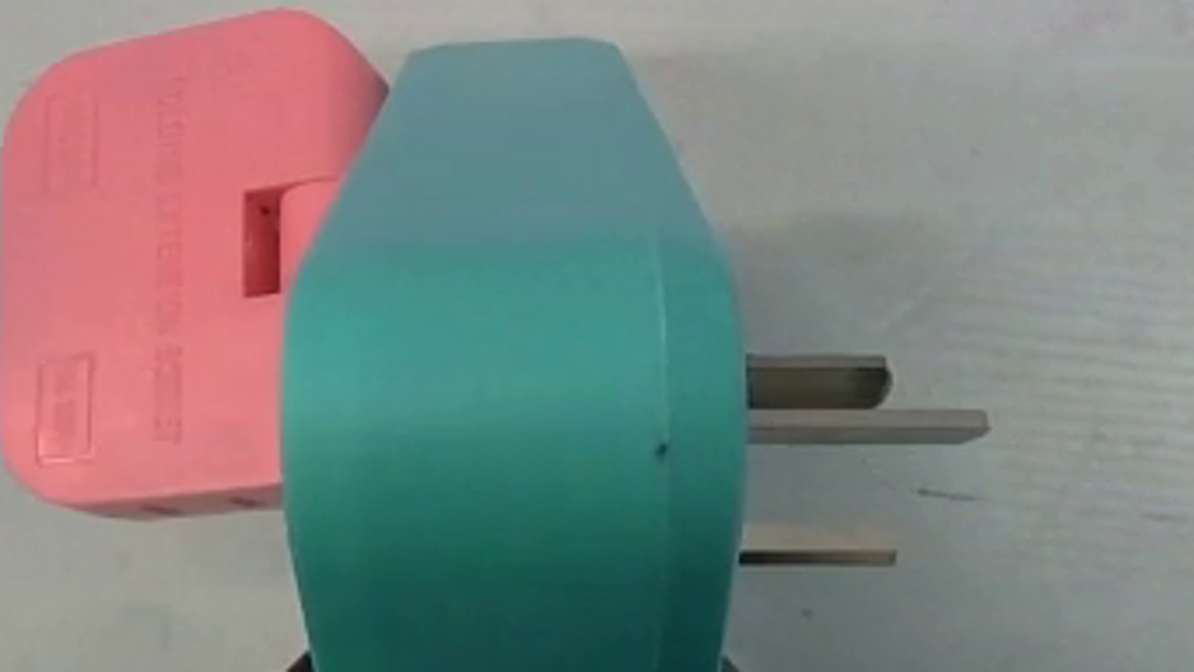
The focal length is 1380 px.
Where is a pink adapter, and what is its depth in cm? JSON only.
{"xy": [141, 306], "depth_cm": 17.8}
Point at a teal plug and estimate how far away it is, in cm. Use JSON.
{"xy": [498, 411], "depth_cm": 8.9}
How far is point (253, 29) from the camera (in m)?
0.181
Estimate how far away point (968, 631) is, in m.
0.231
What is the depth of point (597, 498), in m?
0.090
